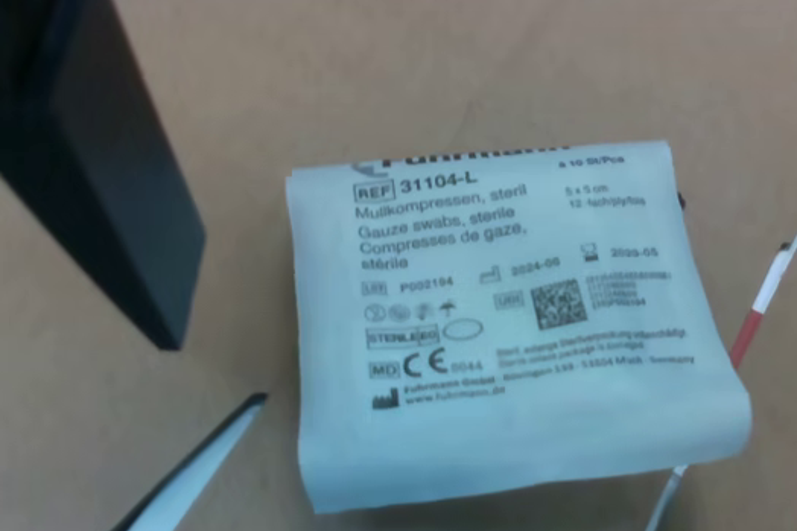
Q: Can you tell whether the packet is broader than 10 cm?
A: No.
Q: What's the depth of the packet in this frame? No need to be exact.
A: 16 cm, roughly.
